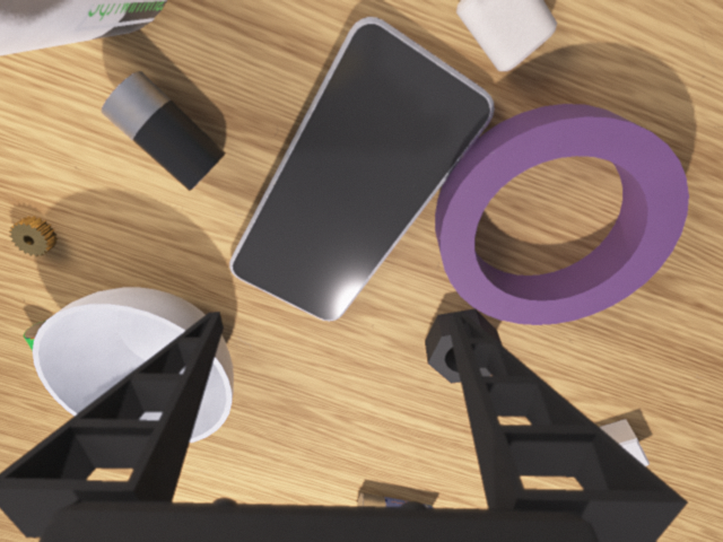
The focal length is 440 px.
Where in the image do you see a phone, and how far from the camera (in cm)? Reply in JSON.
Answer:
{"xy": [359, 169], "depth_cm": 21.3}

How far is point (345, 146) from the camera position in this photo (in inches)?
8.15

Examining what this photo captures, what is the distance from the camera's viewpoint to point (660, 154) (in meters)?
0.190

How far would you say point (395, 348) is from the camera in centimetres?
28.5

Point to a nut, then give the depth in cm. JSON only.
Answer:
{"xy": [443, 342], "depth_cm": 25.4}

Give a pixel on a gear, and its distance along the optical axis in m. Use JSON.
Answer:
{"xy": [33, 236], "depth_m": 0.237}

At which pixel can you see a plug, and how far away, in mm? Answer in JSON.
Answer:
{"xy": [507, 27], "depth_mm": 173}

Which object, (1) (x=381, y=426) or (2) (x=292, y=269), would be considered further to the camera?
(1) (x=381, y=426)

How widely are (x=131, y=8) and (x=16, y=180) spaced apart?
0.445 ft

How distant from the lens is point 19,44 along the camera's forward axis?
4.57 inches

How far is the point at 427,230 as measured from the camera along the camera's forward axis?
0.784 ft

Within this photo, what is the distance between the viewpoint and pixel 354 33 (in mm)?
182

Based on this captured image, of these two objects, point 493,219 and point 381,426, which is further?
point 381,426

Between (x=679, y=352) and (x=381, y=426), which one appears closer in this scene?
(x=679, y=352)

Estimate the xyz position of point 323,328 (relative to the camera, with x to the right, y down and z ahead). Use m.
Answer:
(-0.024, 0.036, 0.278)

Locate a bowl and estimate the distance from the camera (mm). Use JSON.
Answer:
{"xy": [120, 346], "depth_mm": 283}

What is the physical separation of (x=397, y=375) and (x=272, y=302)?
99mm

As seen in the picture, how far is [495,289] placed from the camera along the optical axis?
229 mm

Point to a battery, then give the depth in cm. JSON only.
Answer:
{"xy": [162, 130], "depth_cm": 18.8}

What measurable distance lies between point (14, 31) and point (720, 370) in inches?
14.93

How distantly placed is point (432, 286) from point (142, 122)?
0.560 feet

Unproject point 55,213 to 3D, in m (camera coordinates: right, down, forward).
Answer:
(-0.173, -0.032, 0.239)

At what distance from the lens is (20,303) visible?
27.5cm
